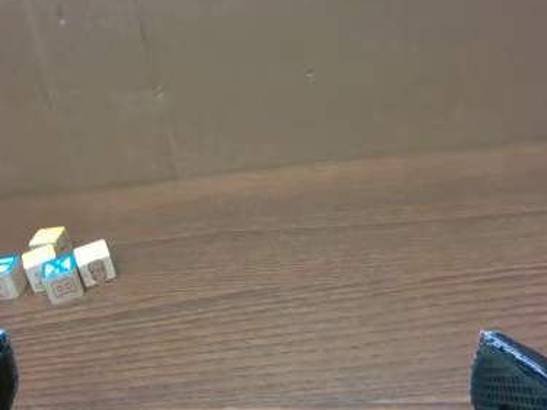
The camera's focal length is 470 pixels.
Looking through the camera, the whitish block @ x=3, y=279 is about 0.441 m away.
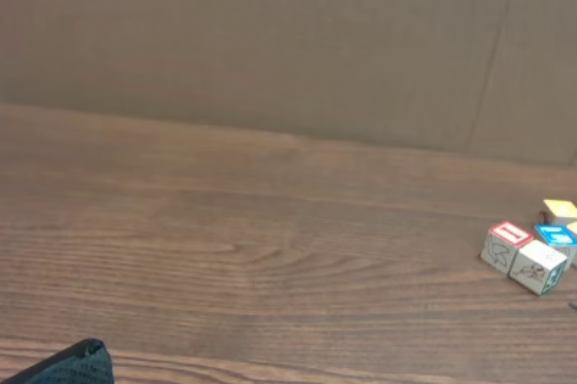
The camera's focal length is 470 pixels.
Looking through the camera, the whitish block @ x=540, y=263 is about 0.373 m away.
